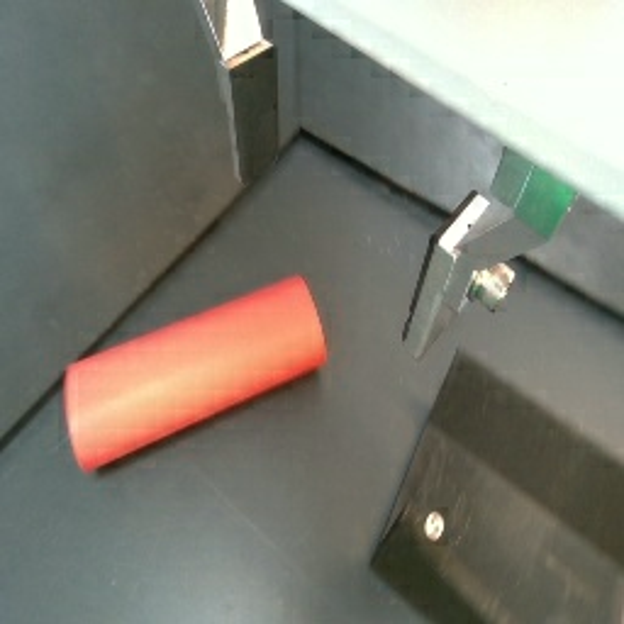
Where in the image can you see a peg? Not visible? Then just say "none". <196, 371>
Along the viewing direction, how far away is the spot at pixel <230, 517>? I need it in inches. 9 inches
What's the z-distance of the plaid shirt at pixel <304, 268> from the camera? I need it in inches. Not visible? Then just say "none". none
